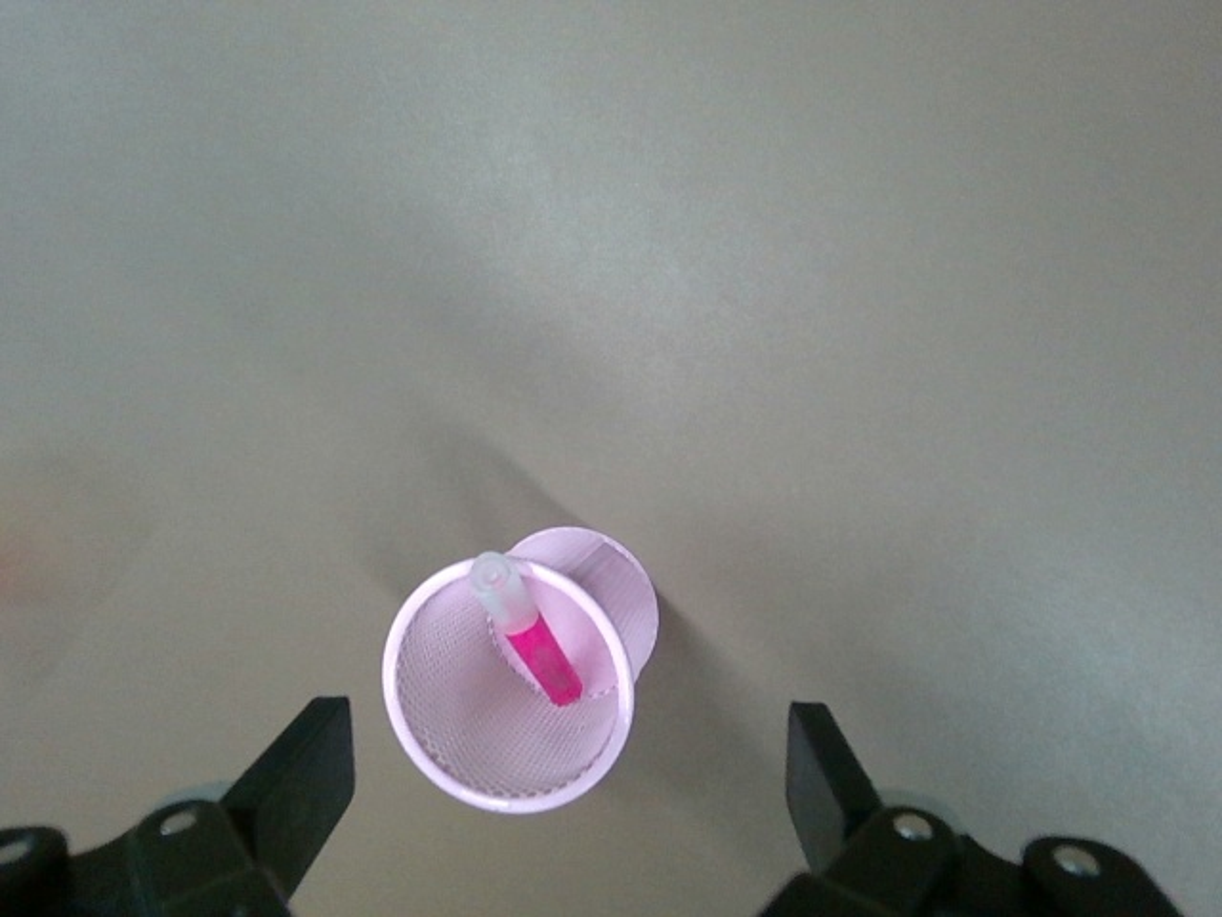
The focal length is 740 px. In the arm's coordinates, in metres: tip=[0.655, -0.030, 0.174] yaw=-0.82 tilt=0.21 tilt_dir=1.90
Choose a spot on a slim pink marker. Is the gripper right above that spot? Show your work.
Slim pink marker: pixel (529, 640)
Going straight down, the gripper lands at: (634, 654)
Gap right in the picture ≈ -0.041 m
Gap up in the picture ≈ 0.000 m
Picture right, in the arm's axes = (cos(yaw), sin(yaw)) = (cos(-0.82), sin(-0.82)) = (0.682, -0.731)
Picture up, in the arm's axes = (-sin(yaw), cos(yaw)) = (0.731, 0.682)
Move = gap right × picture right + gap up × picture up = -0.041 × (0.682, -0.731) + 0.000 × (0.731, 0.682) = (-0.028, 0.030) m
Target = tip + move = (0.655, -0.030) + (-0.028, 0.030) = (0.627, 0.000) m
Distance to move = √((-0.028)² + 0.030²) = 0.041 m
Lined up (within 0.02 m)? 0.041 ≥ 0.02, so no
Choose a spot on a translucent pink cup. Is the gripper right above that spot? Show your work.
Translucent pink cup: pixel (432, 723)
Going straight down, the gripper lands at: (634, 654)
Gap right in the picture ≈ -0.080 m
Gap up in the picture ≈ -0.033 m
Picture right, in the arm's axes = (cos(yaw), sin(yaw)) = (cos(-0.82), sin(-0.82)) = (0.682, -0.731)
Picture up, in the arm's axes = (-sin(yaw), cos(yaw)) = (0.731, 0.682)
Move = gap right × picture right + gap up × picture up = -0.080 × (0.682, -0.731) + (-0.033) × (0.731, 0.682) = (-0.079, 0.036) m
Target = tip + move = (0.655, -0.030) + (-0.079, 0.036) = (0.576, 0.006) m
Distance to move = √((-0.079)² + 0.036²) = 0.087 m
Lined up (within 0.02 m)? 0.087 ≥ 0.02, so no
